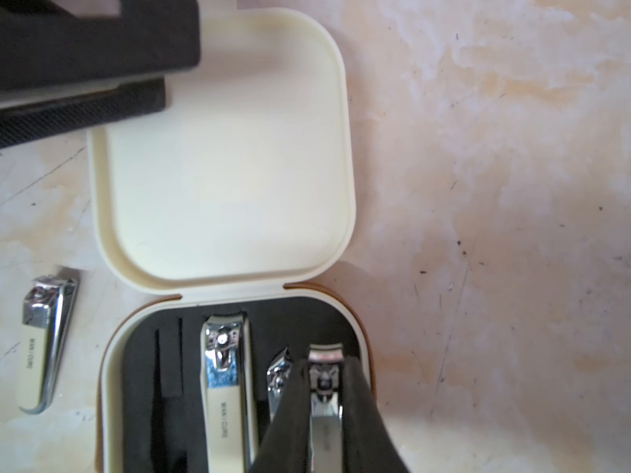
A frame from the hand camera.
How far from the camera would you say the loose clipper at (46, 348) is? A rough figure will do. Approximately 12 centimetres.
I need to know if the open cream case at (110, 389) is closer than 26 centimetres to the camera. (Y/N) Y.
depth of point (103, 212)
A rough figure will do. Approximately 13 centimetres.
